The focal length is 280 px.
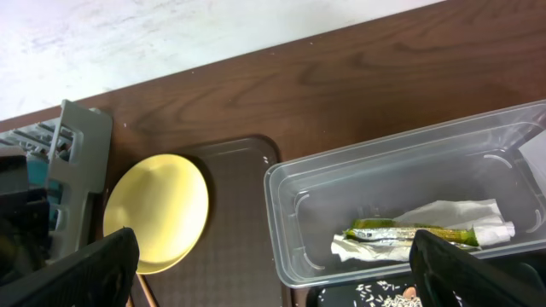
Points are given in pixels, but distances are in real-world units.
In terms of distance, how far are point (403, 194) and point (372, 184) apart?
41 millimetres

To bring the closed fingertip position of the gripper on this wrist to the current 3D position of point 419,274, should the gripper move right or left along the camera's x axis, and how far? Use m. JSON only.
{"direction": "right", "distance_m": 0.049}

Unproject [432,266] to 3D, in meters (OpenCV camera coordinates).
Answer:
(0.049, 0.035, 0.084)

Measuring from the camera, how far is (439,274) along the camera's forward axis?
8.0cm

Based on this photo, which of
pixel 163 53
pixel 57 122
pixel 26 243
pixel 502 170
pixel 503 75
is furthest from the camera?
pixel 163 53

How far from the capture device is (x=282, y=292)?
357 millimetres

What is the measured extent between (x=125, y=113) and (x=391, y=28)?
20.56 inches

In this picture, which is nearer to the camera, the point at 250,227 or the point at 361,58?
the point at 250,227

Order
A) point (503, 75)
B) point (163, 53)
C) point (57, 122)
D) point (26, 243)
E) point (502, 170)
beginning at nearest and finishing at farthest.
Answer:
point (26, 243)
point (502, 170)
point (503, 75)
point (57, 122)
point (163, 53)

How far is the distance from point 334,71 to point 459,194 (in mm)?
261

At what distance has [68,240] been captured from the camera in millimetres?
428

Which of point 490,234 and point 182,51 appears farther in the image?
point 182,51

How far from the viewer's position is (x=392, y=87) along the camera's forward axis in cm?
42.9

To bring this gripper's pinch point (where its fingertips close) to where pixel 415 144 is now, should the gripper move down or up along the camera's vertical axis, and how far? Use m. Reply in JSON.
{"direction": "up", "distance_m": 0.045}

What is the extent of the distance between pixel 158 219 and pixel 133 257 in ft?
1.252

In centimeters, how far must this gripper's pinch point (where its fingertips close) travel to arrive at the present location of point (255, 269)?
31.2

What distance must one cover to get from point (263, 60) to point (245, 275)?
367 millimetres

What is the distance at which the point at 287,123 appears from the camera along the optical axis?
0.452 m

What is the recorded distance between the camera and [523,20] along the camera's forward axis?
417 mm

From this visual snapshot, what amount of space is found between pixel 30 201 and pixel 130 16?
30.4 centimetres

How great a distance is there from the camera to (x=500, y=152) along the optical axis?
35.4 centimetres

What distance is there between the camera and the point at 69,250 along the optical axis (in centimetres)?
42.6

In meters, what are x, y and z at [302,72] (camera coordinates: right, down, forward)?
(0.056, -0.139, 0.483)

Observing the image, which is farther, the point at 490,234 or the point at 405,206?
the point at 405,206

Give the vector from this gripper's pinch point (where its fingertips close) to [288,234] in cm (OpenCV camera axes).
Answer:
(2.3, 6.9, 25.3)

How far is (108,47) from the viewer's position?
1.593 ft

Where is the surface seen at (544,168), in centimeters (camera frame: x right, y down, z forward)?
(31.8, 1.9, 31.9)
